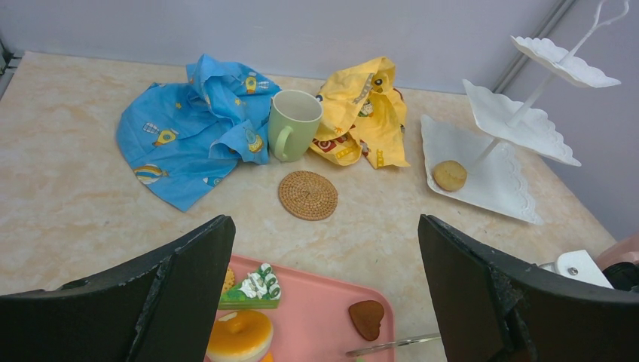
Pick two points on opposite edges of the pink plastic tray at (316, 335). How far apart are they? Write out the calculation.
Actual span ~ 16.5 cm
Edges: (262, 310), (390, 341)
Span in the image = sqrt((390 - 262)**2 + (341 - 310)**2) = 132 px
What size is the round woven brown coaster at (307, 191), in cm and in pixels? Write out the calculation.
Actual span ~ 9.8 cm
Edges: (281, 182), (335, 209)
Span in the image = sqrt((335 - 281)**2 + (209 - 182)**2) = 60 px
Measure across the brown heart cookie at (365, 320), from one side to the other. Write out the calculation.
Actual span ~ 4.2 cm
Edges: (353, 325), (383, 315)
Span in the image = sqrt((383 - 353)**2 + (325 - 315)**2) = 32 px
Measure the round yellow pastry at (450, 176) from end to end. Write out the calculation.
Actual span ~ 6.3 cm
Edges: (433, 176), (466, 176)
Span in the image = 466 - 433 = 33 px
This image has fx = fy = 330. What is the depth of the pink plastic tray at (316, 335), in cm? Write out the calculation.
Distance from the camera = focal length * actual span / span in the image = 330 * 16.5 / 132 = 41.2 cm
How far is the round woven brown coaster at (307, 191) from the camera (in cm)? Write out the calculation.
Distance from the camera = focal length * actual span / span in the image = 330 * 9.8 / 60 = 53.9 cm
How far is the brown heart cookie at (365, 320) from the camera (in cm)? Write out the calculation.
Distance from the camera = focal length * actual span / span in the image = 330 * 4.2 / 32 = 43.3 cm
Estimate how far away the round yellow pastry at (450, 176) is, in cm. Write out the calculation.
Distance from the camera = focal length * actual span / span in the image = 330 * 6.3 / 33 = 63.0 cm
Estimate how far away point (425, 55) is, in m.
0.844
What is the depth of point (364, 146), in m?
0.641
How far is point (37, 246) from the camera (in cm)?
36.9
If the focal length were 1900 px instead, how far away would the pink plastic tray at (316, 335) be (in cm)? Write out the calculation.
Distance from the camera = focal length * actual span / span in the image = 1900 * 16.5 / 132 = 237.5 cm
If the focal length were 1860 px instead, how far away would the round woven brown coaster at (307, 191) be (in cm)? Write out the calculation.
Distance from the camera = focal length * actual span / span in the image = 1860 * 9.8 / 60 = 303.8 cm
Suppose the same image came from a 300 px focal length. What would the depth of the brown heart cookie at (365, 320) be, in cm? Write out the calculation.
Distance from the camera = focal length * actual span / span in the image = 300 * 4.2 / 32 = 39.4 cm
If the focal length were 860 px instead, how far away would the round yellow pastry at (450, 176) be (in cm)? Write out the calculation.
Distance from the camera = focal length * actual span / span in the image = 860 * 6.3 / 33 = 164.2 cm
